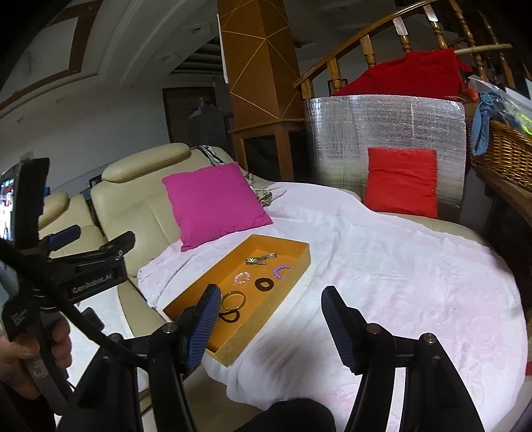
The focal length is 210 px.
The real width of the magenta cushion is roughly 0.354 m.
The magenta cushion lies at roughly 0.806 m from the camera.
